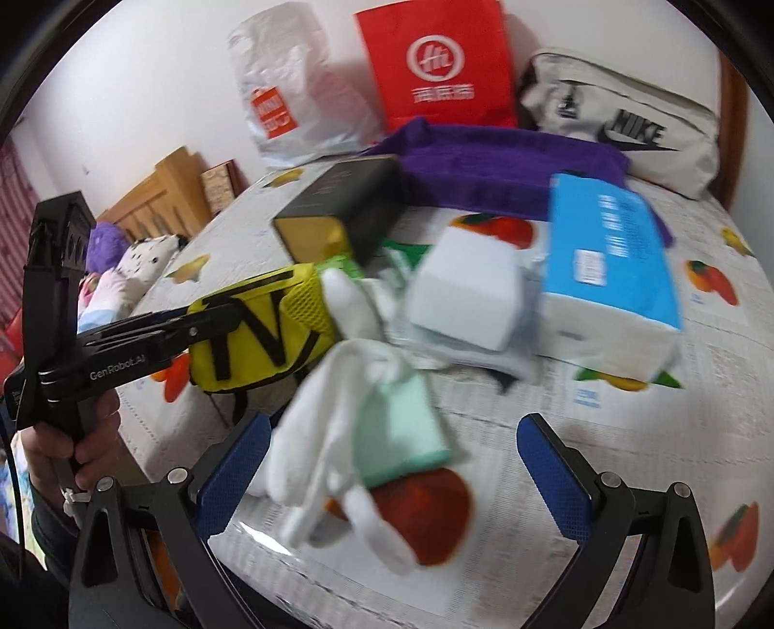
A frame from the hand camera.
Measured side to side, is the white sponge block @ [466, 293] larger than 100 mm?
No.
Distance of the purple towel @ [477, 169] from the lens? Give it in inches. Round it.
13 in.
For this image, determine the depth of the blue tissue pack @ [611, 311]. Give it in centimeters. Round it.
12 cm.
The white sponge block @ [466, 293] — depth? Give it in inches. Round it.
5 in.
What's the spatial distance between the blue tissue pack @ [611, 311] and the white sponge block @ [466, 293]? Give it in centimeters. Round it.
8 cm.
